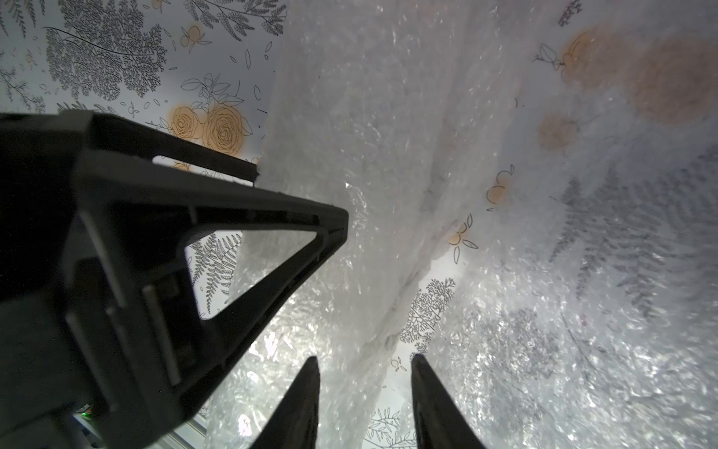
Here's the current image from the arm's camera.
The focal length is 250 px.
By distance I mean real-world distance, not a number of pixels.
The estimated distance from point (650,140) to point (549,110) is 53mm.
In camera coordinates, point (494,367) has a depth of 172mm.
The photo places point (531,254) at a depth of 159mm.
